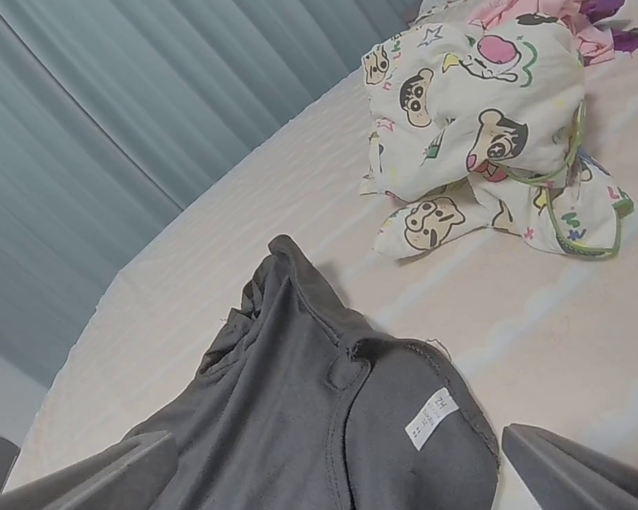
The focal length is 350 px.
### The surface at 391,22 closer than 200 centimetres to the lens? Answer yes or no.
yes

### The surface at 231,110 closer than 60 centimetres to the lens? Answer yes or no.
no

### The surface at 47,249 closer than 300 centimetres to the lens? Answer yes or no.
yes

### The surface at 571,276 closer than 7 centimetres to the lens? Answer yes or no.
no

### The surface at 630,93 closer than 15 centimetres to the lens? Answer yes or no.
no

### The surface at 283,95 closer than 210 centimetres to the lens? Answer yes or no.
yes

